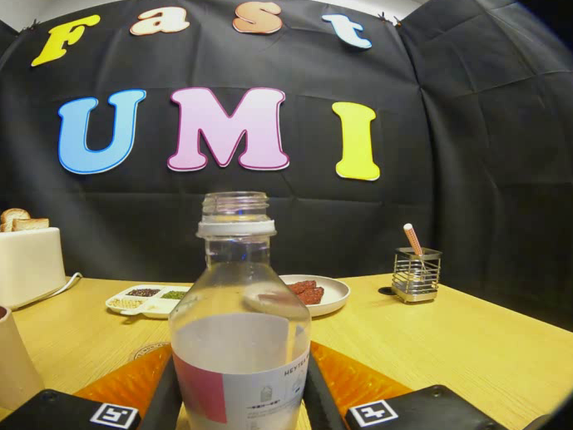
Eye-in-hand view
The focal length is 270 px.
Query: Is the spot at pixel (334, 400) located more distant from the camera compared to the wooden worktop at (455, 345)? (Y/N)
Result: N.
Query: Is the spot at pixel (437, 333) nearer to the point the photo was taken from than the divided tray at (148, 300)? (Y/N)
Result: Y.
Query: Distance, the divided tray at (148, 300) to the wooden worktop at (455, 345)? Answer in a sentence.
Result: A string stretched from the divided tray at (148, 300) to the wooden worktop at (455, 345) would measure 512 mm.
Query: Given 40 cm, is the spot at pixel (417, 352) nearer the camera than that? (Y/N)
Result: Y.
